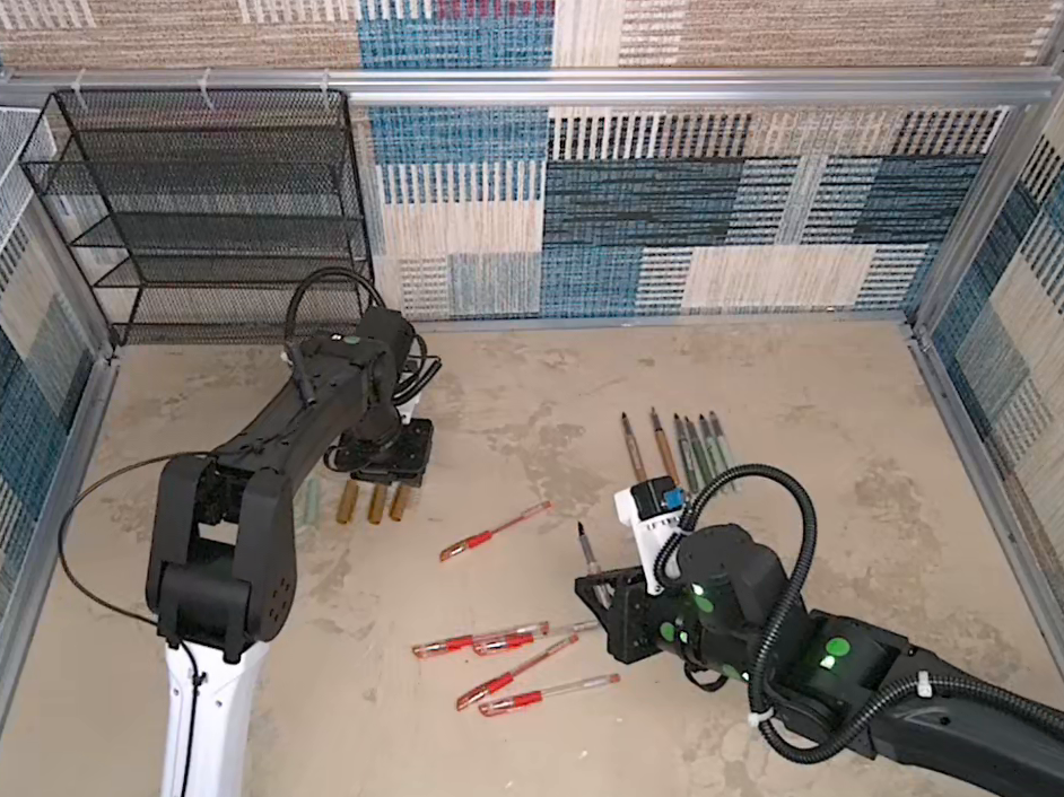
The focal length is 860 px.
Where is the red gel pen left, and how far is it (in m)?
(476, 646), 0.921 m
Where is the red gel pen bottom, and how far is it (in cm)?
(513, 700), 88.7 cm
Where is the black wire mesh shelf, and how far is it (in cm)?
(244, 211), 111.4 cm
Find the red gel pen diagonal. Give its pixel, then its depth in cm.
(499, 682), 90.2 cm
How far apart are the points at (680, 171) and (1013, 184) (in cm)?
40.6
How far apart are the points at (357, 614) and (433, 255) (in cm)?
49.7
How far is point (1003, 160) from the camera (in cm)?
103.2
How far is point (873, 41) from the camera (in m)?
0.946
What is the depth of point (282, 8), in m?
0.902
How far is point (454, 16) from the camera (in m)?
0.917
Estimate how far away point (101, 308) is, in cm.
121.2
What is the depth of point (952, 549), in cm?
99.6
